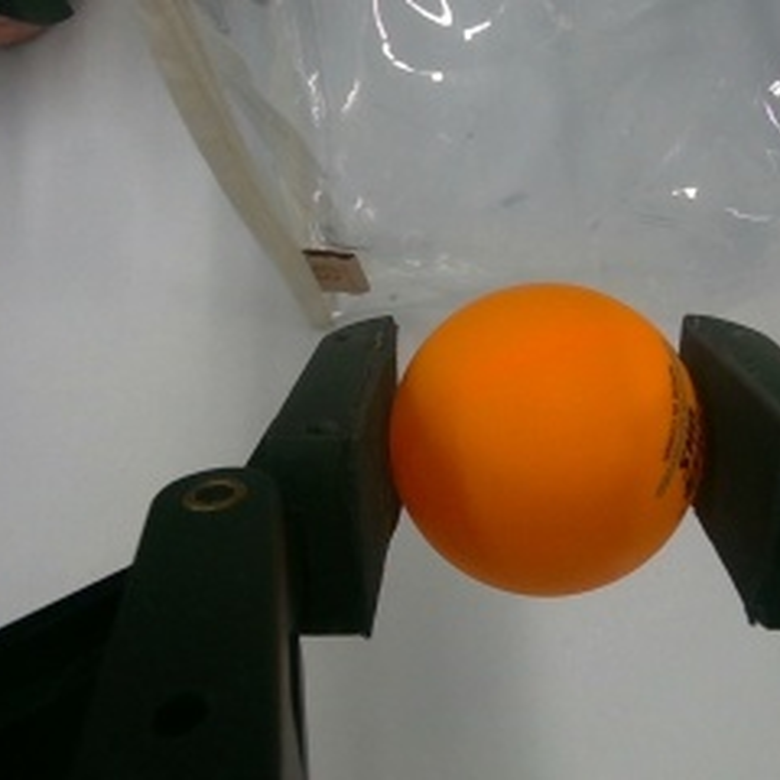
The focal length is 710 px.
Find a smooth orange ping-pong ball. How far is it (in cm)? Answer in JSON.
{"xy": [541, 440], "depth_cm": 8.7}
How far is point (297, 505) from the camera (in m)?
0.078
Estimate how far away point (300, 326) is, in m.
0.288
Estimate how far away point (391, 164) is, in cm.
30.1
